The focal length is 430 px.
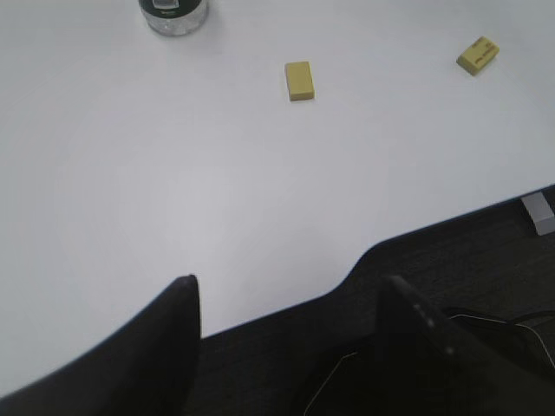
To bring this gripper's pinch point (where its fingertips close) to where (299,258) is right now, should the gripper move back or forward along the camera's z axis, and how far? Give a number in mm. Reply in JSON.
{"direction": "forward", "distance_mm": 208}

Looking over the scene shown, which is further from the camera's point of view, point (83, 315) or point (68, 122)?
point (68, 122)

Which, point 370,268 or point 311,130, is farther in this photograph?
point 370,268

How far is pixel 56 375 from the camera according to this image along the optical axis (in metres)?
0.073

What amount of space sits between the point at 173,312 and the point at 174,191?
0.850 feet

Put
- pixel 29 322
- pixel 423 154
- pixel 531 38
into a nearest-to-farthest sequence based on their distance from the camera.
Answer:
pixel 29 322 < pixel 423 154 < pixel 531 38

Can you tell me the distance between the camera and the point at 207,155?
358 millimetres

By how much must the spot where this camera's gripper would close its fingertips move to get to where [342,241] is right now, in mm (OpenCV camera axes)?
(48, 6, 214)

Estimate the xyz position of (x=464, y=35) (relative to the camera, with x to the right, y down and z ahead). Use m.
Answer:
(0.176, -0.149, 0.407)

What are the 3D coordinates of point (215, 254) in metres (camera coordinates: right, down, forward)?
(-0.048, 0.047, 0.328)

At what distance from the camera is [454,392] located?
0.070 m

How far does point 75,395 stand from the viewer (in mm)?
66

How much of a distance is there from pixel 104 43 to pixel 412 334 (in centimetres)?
39.5

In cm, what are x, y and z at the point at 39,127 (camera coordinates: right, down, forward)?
(-20.1, -5.5, 36.3)

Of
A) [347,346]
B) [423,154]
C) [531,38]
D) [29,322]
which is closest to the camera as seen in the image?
[29,322]

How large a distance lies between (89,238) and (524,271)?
41.36 inches

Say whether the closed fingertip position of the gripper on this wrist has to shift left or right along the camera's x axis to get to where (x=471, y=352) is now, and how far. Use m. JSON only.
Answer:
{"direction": "right", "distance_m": 0.034}

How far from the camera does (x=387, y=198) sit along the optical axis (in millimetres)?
348

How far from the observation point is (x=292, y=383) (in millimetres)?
959

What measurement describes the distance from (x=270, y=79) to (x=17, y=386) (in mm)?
305

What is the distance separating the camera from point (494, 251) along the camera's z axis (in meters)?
1.070

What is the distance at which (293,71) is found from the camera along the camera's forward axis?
1.237 feet

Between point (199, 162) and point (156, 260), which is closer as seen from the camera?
point (156, 260)

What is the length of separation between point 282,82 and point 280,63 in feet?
0.067

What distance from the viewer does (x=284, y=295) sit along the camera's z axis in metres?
0.319

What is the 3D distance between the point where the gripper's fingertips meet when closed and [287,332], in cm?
92.4

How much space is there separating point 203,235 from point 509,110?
11.27 inches
